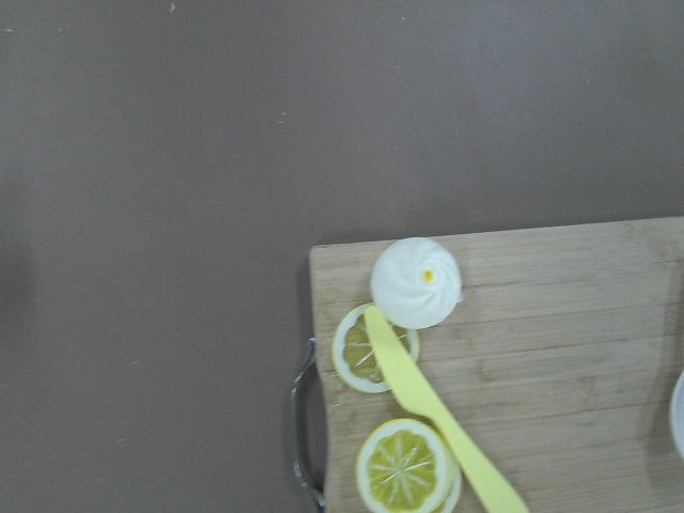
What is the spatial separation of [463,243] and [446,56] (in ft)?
0.52

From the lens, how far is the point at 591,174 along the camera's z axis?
0.40 m

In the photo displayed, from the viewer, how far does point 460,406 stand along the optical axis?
0.33m

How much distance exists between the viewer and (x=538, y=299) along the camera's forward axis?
0.36 m

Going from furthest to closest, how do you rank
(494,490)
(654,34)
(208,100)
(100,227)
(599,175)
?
(654,34), (599,175), (208,100), (100,227), (494,490)

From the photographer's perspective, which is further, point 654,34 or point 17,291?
point 654,34

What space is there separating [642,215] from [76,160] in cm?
43.1

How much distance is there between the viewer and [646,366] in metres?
0.36

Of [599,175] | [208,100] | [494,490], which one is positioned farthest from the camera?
[599,175]

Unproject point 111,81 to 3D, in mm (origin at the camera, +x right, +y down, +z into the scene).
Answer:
(-170, -131, 367)

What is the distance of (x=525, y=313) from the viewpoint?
354mm

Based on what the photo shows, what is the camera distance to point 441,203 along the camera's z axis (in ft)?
1.24

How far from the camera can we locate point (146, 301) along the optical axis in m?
0.34

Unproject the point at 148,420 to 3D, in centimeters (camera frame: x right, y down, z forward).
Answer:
(-12.7, 10.5, 32.4)

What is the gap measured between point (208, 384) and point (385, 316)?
4.96 inches

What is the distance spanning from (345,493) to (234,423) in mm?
84

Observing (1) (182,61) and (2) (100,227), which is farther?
(1) (182,61)

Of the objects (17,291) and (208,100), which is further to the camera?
(208,100)

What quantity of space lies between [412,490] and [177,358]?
0.565 feet

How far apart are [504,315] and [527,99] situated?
0.18m

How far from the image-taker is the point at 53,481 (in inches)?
12.22

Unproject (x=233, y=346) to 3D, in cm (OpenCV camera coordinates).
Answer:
(-7.4, 6.0, 33.9)

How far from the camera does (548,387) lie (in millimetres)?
345
